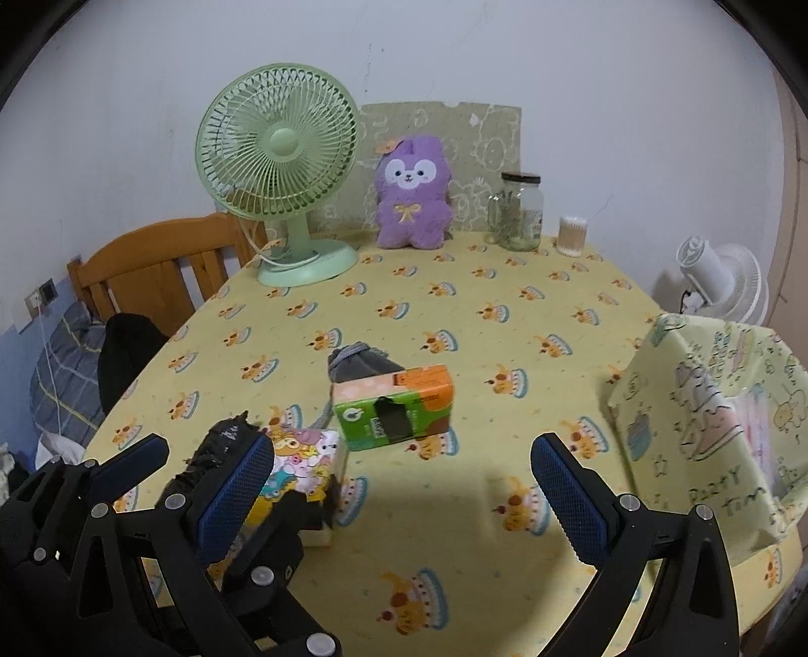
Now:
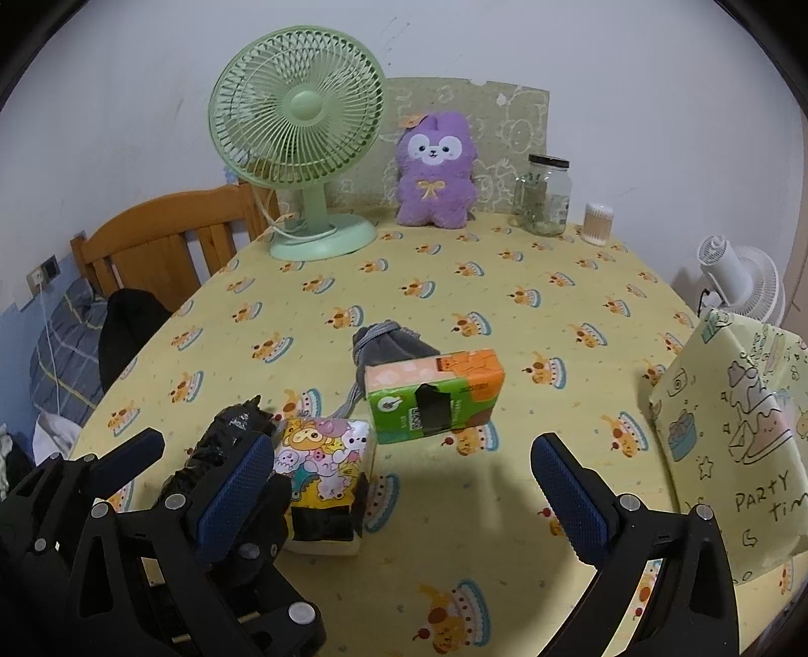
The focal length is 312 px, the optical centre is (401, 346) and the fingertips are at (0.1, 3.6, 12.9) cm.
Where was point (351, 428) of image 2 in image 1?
[324, 436]
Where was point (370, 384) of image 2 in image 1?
[336, 398]
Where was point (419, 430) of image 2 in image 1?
[384, 437]
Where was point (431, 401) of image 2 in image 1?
[389, 411]
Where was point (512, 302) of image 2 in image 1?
[481, 318]
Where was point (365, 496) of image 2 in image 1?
[337, 495]
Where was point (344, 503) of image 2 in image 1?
[316, 499]
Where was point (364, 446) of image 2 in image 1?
[334, 451]
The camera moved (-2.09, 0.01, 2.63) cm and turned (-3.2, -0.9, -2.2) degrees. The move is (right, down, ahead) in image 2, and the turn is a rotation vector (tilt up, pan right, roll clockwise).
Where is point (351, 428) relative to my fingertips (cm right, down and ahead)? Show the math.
Match in image 1: (324, 436)
Lens distortion: too large to triangulate
Estimated depth ≈ 16.7 cm
Right of the camera ≈ -2.8 cm
Down from the camera ≈ 4.5 cm
Offset = (right, down, depth) - fingertips = (-2.8, 4.5, 16.7) - (0.1, 3.6, 12.9) = (-2.9, 0.9, 3.8) cm
Would closing now pinch that exact spot? no
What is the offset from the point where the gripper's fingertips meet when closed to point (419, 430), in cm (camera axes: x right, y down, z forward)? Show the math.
Match in image 1: (384, 437)
Lens distortion: small
With the camera's turn undone = (384, 437) rotated by (3.2, 0.9, 2.2) degrees = (386, 418)
Parallax in x = 386 - 419 = -33 px
Pixels from centre = 386 - 401 = -15 px
Depth = (focal length * move right - pixels from centre * move ahead) / parallax = (312 * (-2.09) - (-15) * 2.63) / (-33) = (-652.08 - (-39.45)) / (-33) = -612.63 / (-33) = 18.6 cm
Right of the camera = (x - centre x) * depth / focal length = (419 - 401) * 18.6 / 312 = 1.1 cm
Down from the camera = (y - centre y) * depth / focal length = (430 - 346) * 18.6 / 312 = 5.0 cm
Offset = (right, down, depth) - fingertips = (1.1, 5.0, 18.6) - (0.1, 3.6, 12.9) = (1.0, 1.4, 5.7) cm
Would closing now pinch that exact spot? no
